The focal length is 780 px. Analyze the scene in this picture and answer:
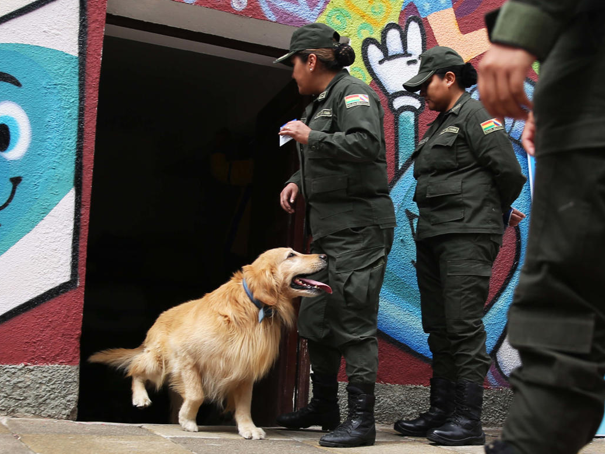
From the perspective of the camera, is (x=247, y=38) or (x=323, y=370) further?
(x=247, y=38)

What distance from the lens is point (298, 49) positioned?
423cm

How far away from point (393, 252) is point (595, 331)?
3505 mm

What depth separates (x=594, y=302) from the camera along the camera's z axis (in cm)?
159

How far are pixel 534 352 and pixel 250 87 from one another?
646 cm

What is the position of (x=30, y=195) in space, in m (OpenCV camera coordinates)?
(-1.52, -0.17, 4.33)

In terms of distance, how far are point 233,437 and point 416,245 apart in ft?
4.90

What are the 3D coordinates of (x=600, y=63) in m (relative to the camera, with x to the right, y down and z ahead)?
(0.61, -0.33, 1.64)

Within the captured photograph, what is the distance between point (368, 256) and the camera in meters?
4.01

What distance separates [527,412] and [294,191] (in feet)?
9.66

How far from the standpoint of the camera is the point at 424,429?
4.36 meters

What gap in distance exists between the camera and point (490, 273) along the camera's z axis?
13.8ft

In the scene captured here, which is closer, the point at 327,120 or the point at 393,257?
the point at 327,120

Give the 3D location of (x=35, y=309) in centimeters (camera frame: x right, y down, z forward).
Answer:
(-147, 46, 425)

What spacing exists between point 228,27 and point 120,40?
1883 mm

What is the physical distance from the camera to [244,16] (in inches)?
195

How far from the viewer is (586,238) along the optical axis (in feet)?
5.16

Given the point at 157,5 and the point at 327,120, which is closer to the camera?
the point at 327,120

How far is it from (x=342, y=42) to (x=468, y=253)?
1360 mm

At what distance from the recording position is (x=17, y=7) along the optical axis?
4419 mm

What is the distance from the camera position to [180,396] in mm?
4760
